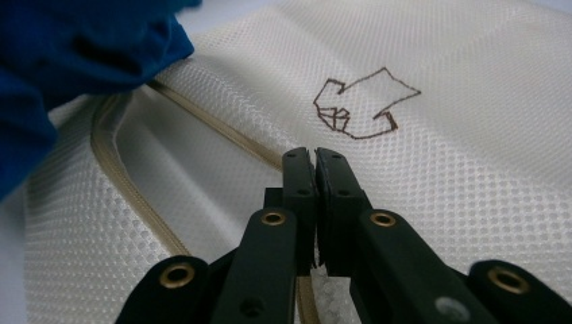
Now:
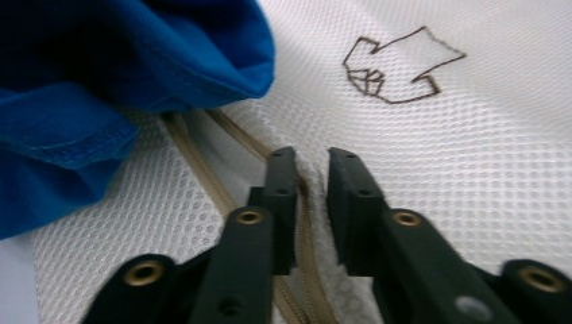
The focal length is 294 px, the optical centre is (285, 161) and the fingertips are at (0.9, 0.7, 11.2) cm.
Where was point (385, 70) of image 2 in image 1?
[350, 109]
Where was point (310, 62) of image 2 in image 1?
[285, 101]
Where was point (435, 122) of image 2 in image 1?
[392, 156]
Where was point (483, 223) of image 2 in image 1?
[441, 239]
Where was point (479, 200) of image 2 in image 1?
[438, 220]
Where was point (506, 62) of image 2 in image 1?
[455, 99]
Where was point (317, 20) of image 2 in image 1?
[291, 64]
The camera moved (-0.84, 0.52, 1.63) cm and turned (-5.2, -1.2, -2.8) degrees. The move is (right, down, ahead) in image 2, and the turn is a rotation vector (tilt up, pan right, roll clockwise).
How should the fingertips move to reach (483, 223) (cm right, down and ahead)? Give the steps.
In image 1: (441, 239)
Lens distortion: small
Corrected for the turn = (441, 239) rotated by (5.2, 1.2, 2.8) degrees = (442, 219)
Parallax in x = 442 − 483 = -41 px
Pixels from centre = 442 − 285 = 157 px
Depth = (focal length × move right − pixels from centre × move ahead) ÷ parallax = (294 × (-0.84) − 157 × 1.63) ÷ (-41) = (-246.96 − 255.91) ÷ (-41) = -502.87 ÷ (-41) = 12.3 cm
Right of the camera = (x − centre x) × depth ÷ focal length = (483 − 285) × 12.3 ÷ 294 = 8.3 cm
Down from the camera = (y − centre y) × depth ÷ focal length = (223 − 161) × 12.3 ÷ 294 = 2.6 cm
From the fingertips = (right, down, depth) − fingertips = (8.3, 2.6, 12.3) − (0.9, 0.7, 11.2) = (7.4, 1.9, 1.1) cm
Between the fingers? no
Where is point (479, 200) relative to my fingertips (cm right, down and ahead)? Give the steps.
In image 1: (438, 220)
Lens distortion: small
Corrected for the turn = (438, 220) rotated by (5.2, 1.2, 2.8) degrees = (441, 201)
Parallax in x = 441 − 479 = -38 px
Pixels from centre = 441 − 285 = 156 px
Depth = (focal length × move right − pixels from centre × move ahead) ÷ parallax = (294 × (-0.84) − 156 × 1.63) ÷ (-38) = (-246.96 − 254.28) ÷ (-38) = -501.24 ÷ (-38) = 13.2 cm
Right of the camera = (x − centre x) × depth ÷ focal length = (479 − 285) × 13.2 ÷ 294 = 8.7 cm
Down from the camera = (y − centre y) × depth ÷ focal length = (200 − 161) × 13.2 ÷ 294 = 1.8 cm
From the fingertips = (right, down, depth) − fingertips = (8.7, 1.8, 13.2) − (0.9, 0.7, 11.2) = (7.8, 1.1, 2.0) cm
Between the fingers? no
